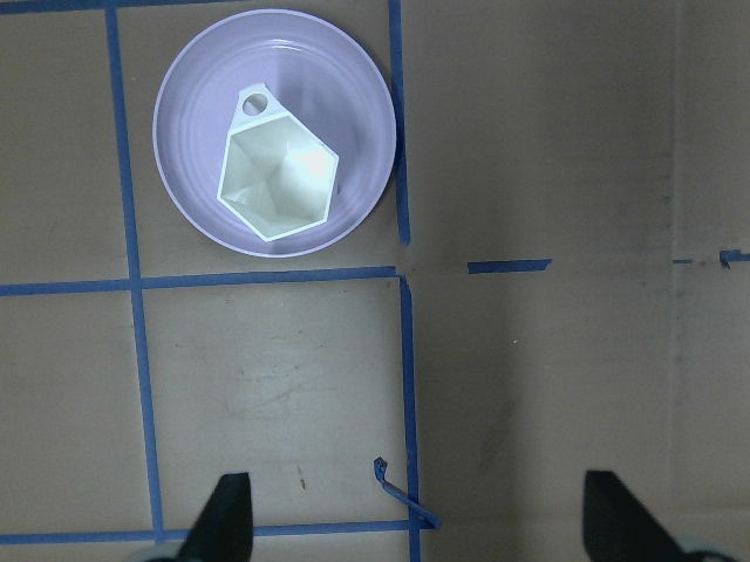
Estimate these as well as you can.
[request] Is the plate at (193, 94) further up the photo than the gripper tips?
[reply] yes
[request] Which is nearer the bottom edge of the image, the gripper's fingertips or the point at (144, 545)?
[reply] the point at (144, 545)
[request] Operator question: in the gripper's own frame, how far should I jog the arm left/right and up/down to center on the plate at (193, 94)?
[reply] 6.6 in left and 7.2 in up
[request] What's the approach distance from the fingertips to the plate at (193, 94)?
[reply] 12.3 in
